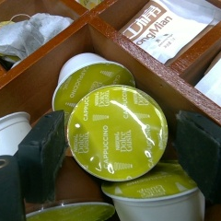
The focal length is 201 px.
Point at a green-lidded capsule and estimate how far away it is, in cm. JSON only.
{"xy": [117, 132], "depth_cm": 10.2}
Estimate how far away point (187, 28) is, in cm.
12.7
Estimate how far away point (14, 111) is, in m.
0.130
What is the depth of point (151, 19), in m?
0.136
